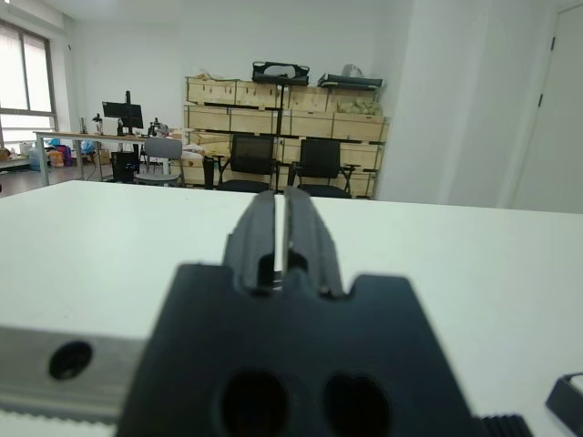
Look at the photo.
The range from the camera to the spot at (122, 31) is 327 centimeters.
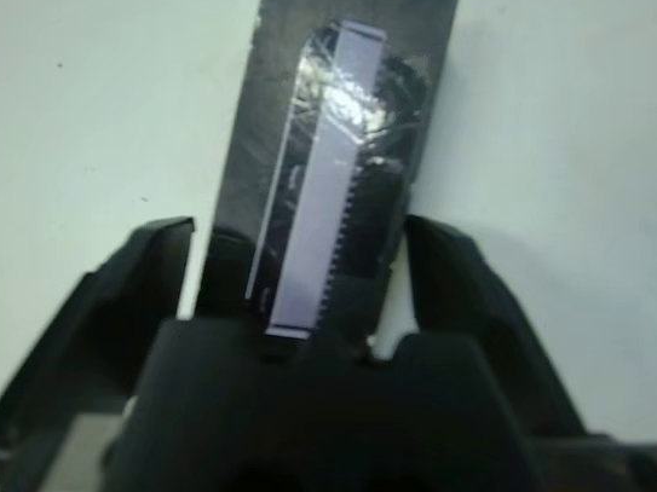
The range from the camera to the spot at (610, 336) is 11 centimeters.
